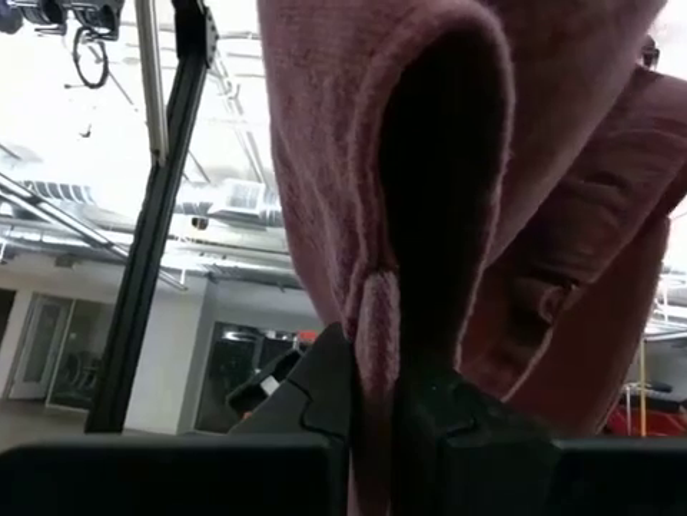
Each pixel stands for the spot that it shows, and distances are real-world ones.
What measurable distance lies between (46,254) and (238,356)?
243.4 cm

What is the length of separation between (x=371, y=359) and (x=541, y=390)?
0.133m

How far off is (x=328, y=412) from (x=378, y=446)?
0.023 meters

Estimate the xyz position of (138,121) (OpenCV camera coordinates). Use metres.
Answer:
(-1.565, -1.038, 3.390)

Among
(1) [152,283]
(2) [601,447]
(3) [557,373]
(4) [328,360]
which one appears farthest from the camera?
(1) [152,283]

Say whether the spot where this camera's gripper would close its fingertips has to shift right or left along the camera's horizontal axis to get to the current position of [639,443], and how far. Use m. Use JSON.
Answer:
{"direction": "right", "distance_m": 0.019}

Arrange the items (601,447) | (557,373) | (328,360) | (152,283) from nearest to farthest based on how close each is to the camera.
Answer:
(601,447) < (328,360) < (557,373) < (152,283)

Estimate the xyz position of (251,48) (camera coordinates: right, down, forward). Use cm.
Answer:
(-59.2, -133.0, 288.9)

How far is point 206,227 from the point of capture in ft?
15.719

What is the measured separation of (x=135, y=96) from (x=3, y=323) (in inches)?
122.97

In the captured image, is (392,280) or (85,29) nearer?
(392,280)

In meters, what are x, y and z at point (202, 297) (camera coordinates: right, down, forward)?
(-1.565, 0.435, 4.979)

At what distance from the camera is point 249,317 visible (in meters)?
4.954

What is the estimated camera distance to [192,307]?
16.185 ft

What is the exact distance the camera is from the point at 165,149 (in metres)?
0.642

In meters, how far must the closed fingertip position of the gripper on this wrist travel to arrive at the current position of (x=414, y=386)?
0.038

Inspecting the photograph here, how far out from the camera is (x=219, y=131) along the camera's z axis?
3.619m

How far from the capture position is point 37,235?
457.7cm

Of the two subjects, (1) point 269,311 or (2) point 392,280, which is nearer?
(2) point 392,280

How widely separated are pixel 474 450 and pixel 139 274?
2.043ft

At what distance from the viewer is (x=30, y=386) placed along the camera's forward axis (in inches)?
177.24

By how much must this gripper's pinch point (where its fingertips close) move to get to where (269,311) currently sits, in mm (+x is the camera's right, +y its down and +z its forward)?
(-820, 568, 4878)

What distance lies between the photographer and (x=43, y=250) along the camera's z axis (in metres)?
4.838

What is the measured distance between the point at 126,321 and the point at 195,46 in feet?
1.370

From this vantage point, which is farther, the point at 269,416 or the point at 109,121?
the point at 109,121

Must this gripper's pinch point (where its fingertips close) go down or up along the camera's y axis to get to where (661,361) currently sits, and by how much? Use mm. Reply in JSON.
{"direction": "down", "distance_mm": 984}

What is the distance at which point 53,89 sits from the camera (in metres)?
3.037
